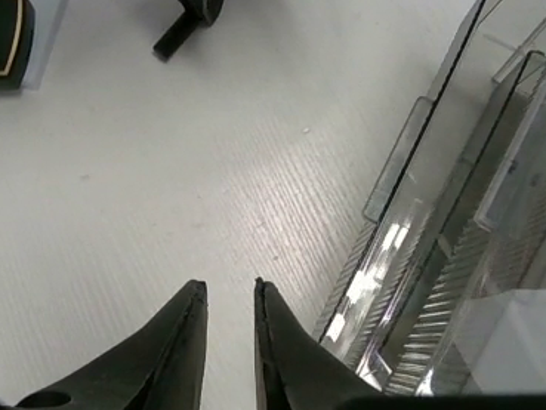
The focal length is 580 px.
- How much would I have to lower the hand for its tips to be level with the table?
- 8.9 inches
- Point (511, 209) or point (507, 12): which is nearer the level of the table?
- point (507, 12)
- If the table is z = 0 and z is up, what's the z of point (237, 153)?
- 0.0 inches
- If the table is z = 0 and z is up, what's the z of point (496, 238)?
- 6.1 inches
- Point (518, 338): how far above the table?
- 6.6 inches
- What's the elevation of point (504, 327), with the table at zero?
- 6.5 inches
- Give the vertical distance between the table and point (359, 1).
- 0.0 inches
